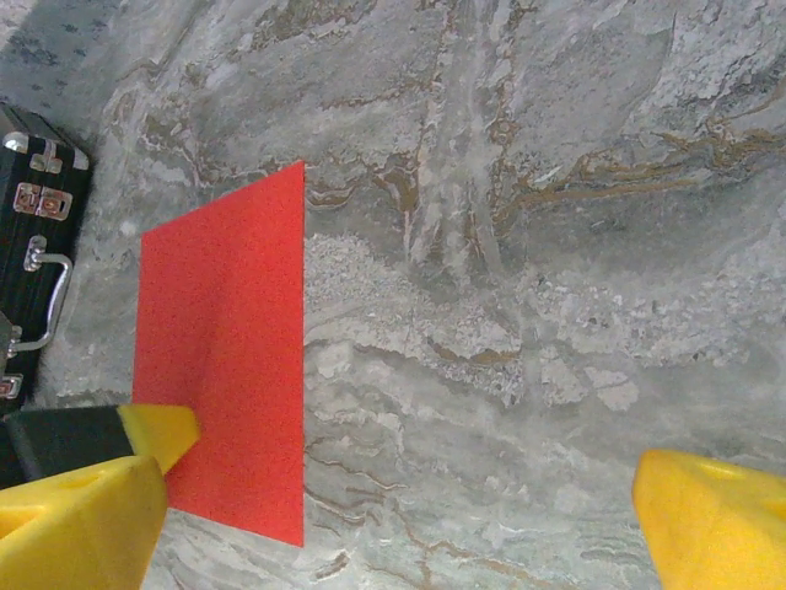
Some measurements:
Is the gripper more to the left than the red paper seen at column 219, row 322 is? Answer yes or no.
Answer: no
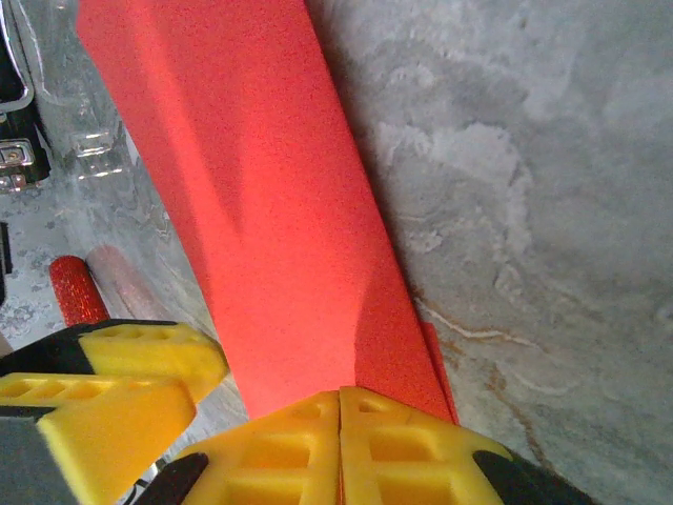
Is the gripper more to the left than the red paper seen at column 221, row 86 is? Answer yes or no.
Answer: no
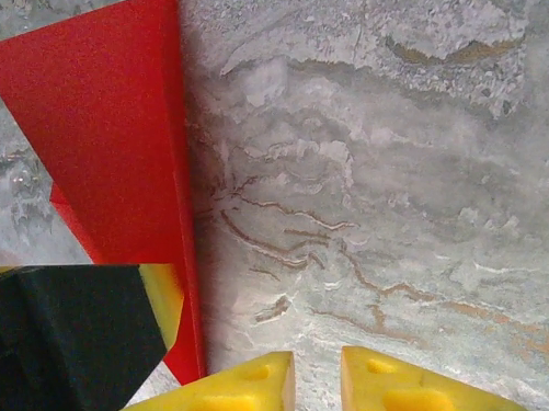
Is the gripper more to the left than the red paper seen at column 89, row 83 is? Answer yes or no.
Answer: no
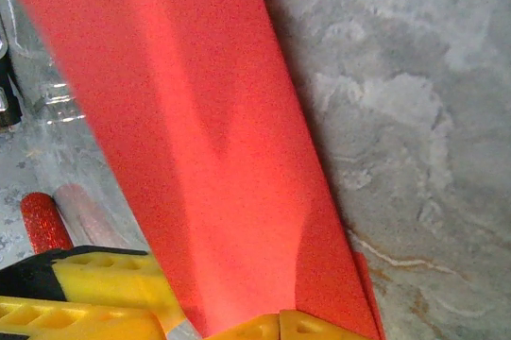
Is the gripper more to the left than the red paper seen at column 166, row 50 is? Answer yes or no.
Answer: no
